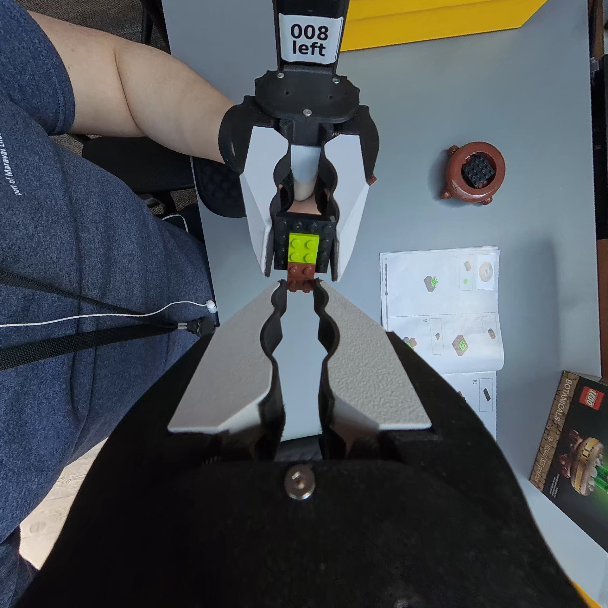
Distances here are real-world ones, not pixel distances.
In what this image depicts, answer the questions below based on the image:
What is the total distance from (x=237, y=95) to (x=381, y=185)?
24.0 centimetres

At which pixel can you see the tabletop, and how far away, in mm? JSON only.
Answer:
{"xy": [460, 98], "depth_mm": 362}

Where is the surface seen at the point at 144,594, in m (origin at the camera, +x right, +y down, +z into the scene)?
(-0.024, 0.043, 0.038)

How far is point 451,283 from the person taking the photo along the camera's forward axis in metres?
0.387

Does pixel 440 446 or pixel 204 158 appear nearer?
pixel 440 446

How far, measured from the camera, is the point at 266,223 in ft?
0.460

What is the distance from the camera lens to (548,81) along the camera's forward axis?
0.361 meters

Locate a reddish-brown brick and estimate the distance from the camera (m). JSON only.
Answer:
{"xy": [300, 279], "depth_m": 0.149}

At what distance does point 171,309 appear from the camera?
1.105ft

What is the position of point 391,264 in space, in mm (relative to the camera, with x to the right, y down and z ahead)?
(131, -59, 384)

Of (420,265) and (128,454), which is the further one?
(420,265)

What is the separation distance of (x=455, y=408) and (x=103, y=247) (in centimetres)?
33.0

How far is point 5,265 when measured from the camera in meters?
0.199

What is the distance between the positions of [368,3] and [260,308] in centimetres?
39.4

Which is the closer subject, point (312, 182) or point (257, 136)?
point (257, 136)

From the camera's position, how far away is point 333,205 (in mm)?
150

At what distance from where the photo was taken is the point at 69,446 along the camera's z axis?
229 millimetres

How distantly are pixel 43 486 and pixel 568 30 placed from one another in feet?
2.642

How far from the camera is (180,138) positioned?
31.7cm
